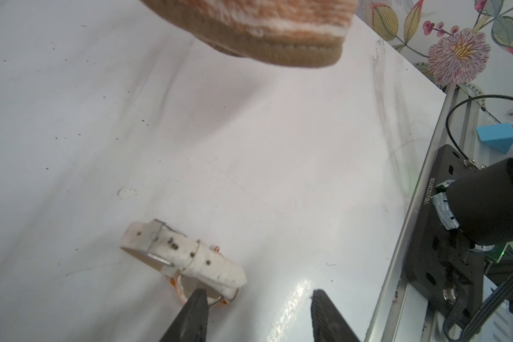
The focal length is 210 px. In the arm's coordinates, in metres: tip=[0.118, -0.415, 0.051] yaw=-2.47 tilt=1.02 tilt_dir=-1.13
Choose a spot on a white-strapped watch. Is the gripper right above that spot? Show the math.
White-strapped watch: at (185, 257)
Going straight down, the gripper lands at: (244, 305)
Offset right in the picture ≈ -0.038 m
Offset up in the picture ≈ 0.013 m
Picture right, in the arm's axes = (cos(yaw), sin(yaw)) = (cos(-2.47), sin(-2.47)) = (-0.783, -0.622)
Picture up, in the arm's axes = (-sin(yaw), cos(yaw)) = (0.622, -0.783)
Move = offset right × picture right + offset up × picture up = -0.038 × (-0.783, -0.622) + 0.013 × (0.622, -0.783) = (0.038, 0.013) m
Target = tip + move = (0.118, -0.415) + (0.038, 0.013) = (0.156, -0.402) m
Length of the move = √(0.038² + 0.013²) = 0.040 m
Lined up (within 0.02 m)? 0.040 ≥ 0.02, so no
